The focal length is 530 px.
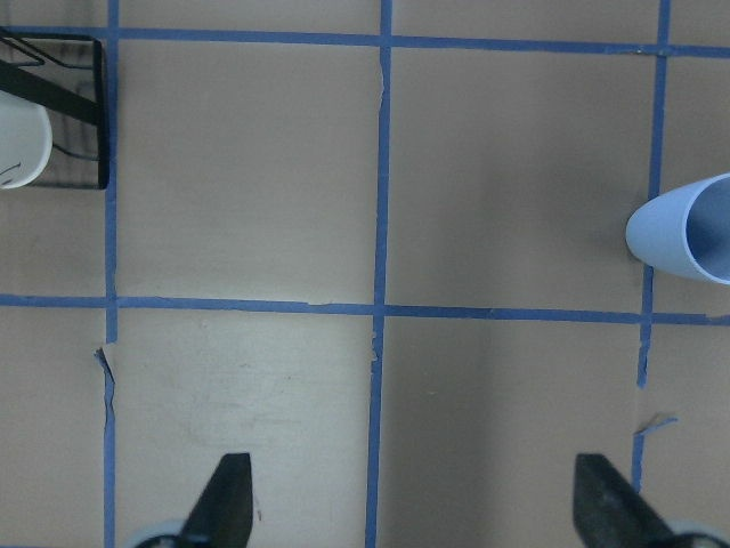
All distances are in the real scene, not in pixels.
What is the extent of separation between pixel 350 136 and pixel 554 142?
0.594 ft

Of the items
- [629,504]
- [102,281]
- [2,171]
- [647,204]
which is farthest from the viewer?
[102,281]

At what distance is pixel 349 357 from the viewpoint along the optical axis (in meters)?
0.480

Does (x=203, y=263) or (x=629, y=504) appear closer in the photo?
(x=629, y=504)

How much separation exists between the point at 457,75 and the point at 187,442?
1.345ft

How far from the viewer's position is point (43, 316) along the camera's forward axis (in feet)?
1.570

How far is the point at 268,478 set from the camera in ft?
1.594

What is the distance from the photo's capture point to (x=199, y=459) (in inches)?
19.11

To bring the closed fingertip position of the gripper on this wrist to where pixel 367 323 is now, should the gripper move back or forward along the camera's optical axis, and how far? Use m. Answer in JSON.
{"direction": "forward", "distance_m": 0.318}

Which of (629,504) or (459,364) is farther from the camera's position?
(459,364)

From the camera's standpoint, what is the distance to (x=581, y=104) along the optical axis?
0.467 m

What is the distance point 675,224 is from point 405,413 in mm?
268

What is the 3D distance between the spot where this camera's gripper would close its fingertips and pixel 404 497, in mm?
358

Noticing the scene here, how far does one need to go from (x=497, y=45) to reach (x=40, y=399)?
20.49 inches

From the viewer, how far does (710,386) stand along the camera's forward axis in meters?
0.480

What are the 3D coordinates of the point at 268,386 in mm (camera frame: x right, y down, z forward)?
(-91, 100, 482)

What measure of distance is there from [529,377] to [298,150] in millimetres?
292

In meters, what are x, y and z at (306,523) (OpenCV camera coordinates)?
(-0.057, 0.228, 0.488)

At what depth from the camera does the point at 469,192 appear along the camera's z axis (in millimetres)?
472

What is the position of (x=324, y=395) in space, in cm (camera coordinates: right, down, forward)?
(-4.0, 10.9, 48.2)

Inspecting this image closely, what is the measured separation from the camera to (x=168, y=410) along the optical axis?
483 mm

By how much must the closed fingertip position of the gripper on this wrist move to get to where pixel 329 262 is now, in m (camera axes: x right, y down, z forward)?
(-0.048, -0.070, 0.316)

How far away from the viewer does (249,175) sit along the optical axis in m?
0.472

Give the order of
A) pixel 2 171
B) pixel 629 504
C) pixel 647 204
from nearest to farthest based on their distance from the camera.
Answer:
pixel 629 504 < pixel 2 171 < pixel 647 204

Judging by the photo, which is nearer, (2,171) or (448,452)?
(2,171)

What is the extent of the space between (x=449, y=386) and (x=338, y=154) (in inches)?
9.12

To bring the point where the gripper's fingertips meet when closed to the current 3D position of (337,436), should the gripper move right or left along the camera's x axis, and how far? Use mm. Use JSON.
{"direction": "left", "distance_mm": 41}
